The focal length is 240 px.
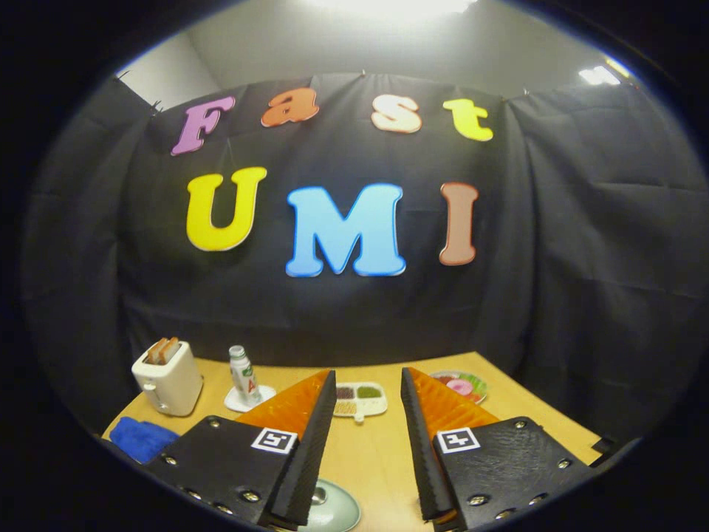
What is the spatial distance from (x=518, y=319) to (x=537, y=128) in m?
0.974

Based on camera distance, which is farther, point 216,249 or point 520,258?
point 520,258

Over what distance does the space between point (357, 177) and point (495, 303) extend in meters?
0.768

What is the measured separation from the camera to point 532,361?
72.3 cm

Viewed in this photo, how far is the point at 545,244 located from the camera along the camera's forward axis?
0.725 meters

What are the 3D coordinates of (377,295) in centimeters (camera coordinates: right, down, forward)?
(7.2, 11.0, 76.9)

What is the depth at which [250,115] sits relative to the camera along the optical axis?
0.665m

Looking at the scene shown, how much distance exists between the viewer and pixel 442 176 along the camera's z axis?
2.519 ft

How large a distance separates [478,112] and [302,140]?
780mm

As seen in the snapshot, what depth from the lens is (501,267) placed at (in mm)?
844

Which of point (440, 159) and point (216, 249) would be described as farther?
point (440, 159)

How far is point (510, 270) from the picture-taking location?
824mm

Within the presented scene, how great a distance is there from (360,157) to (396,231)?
12.23 inches

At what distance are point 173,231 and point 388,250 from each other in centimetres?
74.1

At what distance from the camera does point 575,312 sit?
56.6 cm

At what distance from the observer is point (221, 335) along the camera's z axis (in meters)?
0.707

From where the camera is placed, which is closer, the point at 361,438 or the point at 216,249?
the point at 361,438

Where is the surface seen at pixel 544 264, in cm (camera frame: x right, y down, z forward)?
(73.2, -1.4, 72.9)

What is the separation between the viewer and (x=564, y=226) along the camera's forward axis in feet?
2.062

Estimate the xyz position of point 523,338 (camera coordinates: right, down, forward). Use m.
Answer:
(0.709, 0.347, 0.802)

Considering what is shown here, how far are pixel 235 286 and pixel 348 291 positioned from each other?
1.184 feet
